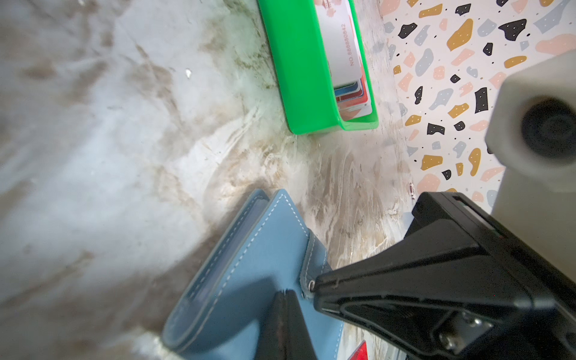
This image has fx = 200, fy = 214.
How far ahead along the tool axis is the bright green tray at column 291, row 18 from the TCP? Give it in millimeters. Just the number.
90

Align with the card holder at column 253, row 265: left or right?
left

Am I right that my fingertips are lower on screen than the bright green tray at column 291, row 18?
yes

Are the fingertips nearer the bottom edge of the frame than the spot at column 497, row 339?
no

